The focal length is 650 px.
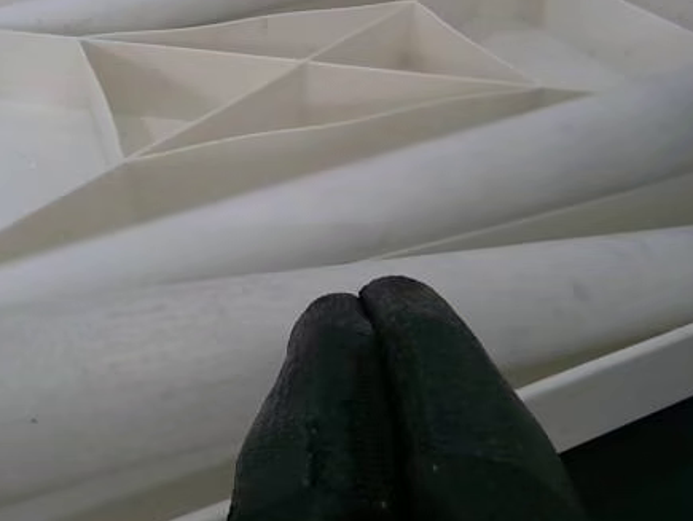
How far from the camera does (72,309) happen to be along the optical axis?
130 millimetres

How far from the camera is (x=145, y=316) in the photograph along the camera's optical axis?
0.422ft

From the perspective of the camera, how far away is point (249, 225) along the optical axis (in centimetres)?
16.2

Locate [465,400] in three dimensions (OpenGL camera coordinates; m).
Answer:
(0.012, -0.014, -0.067)

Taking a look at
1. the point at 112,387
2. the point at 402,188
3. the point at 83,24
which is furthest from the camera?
the point at 83,24

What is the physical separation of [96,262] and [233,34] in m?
0.155

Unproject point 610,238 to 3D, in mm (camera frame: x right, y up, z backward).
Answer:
(70, 6, -176)

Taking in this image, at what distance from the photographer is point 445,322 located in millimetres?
81

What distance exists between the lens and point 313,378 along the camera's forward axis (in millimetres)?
70

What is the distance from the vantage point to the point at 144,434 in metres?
0.126

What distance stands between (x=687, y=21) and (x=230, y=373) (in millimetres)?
303

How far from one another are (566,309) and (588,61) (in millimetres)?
232

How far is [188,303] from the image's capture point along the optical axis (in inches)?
5.23

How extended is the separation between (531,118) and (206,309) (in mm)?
113

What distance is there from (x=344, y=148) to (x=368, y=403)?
14.6 cm

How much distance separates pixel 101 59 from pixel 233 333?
169 mm

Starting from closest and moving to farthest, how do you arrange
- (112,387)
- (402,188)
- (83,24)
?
(112,387)
(402,188)
(83,24)

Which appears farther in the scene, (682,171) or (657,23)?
(657,23)

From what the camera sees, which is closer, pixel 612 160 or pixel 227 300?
pixel 227 300

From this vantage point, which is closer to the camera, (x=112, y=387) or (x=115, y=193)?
(x=112, y=387)

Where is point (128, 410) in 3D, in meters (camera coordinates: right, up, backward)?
(-0.042, -0.029, -0.124)

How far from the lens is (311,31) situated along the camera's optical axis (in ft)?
0.949

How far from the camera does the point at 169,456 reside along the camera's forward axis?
0.130 meters
